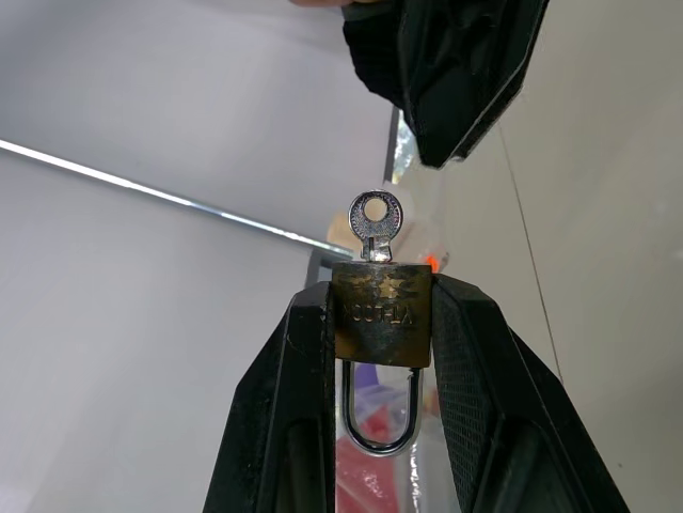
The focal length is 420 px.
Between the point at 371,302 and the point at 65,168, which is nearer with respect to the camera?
the point at 371,302

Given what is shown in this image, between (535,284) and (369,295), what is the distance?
0.276m

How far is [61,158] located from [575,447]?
108.0 centimetres

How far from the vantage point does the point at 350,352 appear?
0.330ft

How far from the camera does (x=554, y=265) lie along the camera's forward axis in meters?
0.315

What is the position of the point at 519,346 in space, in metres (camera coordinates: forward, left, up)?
(0.071, -0.030, -0.015)

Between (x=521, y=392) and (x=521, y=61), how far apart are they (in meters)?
0.068

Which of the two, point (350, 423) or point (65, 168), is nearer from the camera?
point (350, 423)

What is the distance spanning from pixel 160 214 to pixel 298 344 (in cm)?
93.3

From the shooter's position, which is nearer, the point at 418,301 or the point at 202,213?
the point at 418,301

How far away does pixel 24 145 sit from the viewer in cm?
88.0

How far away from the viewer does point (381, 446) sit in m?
0.114

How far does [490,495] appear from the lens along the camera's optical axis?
64 millimetres

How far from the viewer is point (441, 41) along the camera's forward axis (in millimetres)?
94

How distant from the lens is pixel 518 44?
3.44 inches

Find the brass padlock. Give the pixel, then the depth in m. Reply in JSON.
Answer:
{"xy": [382, 319], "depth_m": 0.098}

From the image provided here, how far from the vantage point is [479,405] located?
6.4cm

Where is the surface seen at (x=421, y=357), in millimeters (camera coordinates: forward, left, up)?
(98, -18, -23)
